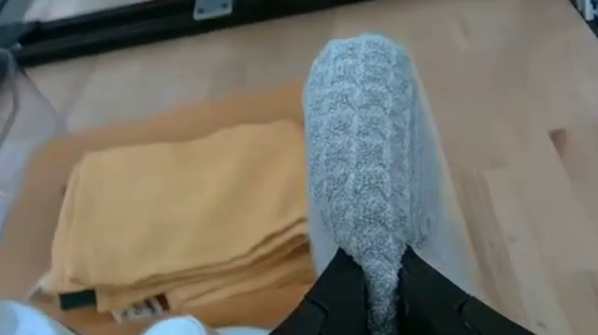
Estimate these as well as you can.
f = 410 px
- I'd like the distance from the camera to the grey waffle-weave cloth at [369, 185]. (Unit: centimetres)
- about 9.2 cm
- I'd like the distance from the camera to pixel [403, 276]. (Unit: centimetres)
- about 8.3 cm
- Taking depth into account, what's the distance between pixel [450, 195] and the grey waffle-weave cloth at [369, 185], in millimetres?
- about 262 mm
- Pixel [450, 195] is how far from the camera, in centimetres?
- about 32.9 cm
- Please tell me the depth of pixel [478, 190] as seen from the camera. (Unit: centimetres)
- about 32.6 cm
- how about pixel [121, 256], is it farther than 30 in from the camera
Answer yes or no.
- no
